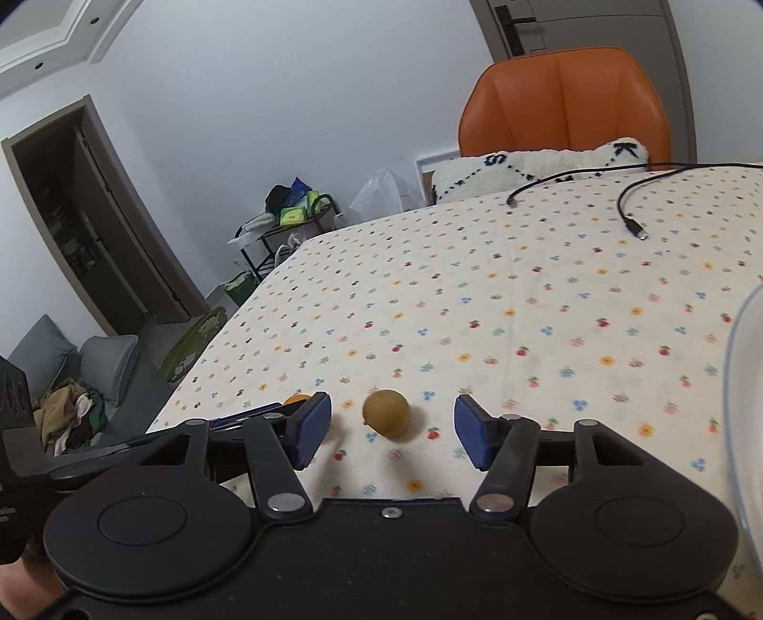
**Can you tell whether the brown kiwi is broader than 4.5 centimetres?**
no

